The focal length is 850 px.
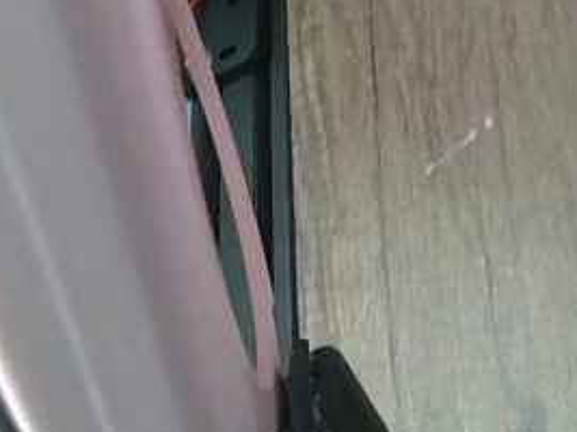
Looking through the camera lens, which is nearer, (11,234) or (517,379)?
(11,234)

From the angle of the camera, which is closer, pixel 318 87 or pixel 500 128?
pixel 500 128

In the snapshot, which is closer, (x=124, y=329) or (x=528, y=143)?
(x=124, y=329)

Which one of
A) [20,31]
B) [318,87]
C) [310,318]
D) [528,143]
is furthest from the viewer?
[318,87]

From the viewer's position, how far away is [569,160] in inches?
11.58

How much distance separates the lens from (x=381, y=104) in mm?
351

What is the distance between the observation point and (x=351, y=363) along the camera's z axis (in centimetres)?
32.3

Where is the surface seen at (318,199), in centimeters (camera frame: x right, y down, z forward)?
(1.2, -0.8, 35.7)

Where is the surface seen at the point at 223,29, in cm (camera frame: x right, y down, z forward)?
(-3.2, -9.4, 41.5)

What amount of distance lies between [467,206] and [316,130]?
8.4 centimetres

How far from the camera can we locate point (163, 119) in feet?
0.174

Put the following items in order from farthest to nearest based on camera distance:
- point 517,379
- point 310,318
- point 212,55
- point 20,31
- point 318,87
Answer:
1. point 212,55
2. point 318,87
3. point 310,318
4. point 517,379
5. point 20,31

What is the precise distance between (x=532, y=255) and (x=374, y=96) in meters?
0.101

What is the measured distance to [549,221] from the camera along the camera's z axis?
292 mm

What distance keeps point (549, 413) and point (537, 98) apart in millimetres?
109

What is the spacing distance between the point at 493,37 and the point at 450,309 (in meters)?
0.108

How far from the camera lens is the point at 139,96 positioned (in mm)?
50

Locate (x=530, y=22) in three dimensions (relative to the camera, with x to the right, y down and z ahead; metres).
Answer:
(0.093, -0.074, 0.320)

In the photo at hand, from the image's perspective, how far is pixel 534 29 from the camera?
0.318 metres

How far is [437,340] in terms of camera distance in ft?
0.999

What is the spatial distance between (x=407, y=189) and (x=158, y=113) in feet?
0.933

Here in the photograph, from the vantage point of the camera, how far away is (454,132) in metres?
0.326
